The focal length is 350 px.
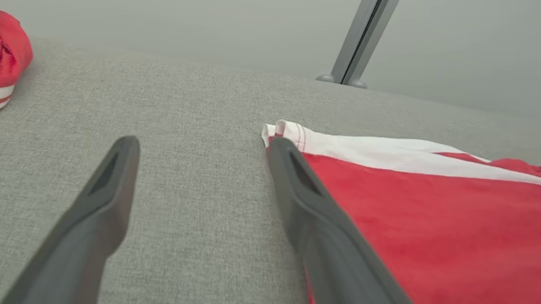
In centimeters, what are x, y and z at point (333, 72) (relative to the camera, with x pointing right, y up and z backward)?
(13.1, 16.6, -74.3)

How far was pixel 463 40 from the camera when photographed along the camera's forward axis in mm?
712

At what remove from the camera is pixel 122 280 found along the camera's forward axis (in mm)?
175

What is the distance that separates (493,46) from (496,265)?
0.636 m

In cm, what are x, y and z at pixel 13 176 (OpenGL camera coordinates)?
(-16.4, -1.7, -20.0)

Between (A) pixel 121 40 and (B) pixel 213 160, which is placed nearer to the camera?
(B) pixel 213 160

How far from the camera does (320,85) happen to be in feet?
1.399

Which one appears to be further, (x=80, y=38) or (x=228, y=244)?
(x=80, y=38)

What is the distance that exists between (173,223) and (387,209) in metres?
0.147

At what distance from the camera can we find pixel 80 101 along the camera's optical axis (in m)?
0.272

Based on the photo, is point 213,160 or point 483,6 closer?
point 213,160

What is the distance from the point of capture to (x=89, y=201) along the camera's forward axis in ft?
0.242

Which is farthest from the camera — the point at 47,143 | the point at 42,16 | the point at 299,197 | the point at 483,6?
the point at 483,6

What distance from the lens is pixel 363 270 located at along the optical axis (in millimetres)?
69

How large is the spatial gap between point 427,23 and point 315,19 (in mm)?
211

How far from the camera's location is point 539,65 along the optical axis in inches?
29.89

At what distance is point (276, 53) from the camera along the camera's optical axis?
704 millimetres

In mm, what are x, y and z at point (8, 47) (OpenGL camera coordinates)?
(-219, 87, -253)

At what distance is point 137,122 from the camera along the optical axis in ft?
0.883

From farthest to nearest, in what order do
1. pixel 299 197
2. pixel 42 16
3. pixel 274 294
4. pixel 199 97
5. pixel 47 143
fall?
pixel 42 16
pixel 199 97
pixel 47 143
pixel 274 294
pixel 299 197

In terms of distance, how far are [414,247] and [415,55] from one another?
586 mm

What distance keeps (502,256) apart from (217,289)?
185 mm

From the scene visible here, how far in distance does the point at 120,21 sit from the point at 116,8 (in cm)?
2.6
